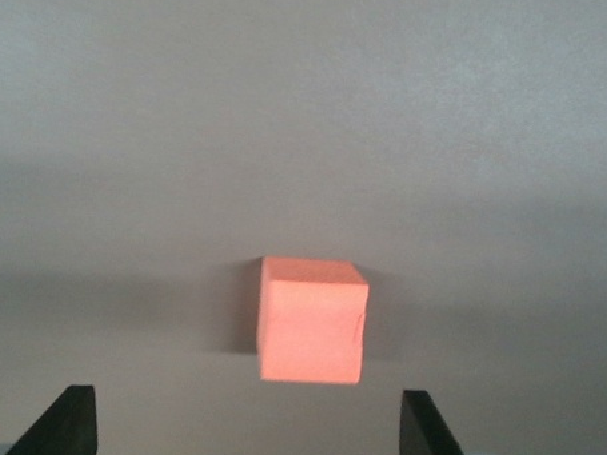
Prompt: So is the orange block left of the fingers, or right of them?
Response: right

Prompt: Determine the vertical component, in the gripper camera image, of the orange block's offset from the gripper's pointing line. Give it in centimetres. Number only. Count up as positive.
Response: +0.7

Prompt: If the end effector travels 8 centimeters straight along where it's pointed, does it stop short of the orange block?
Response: Yes

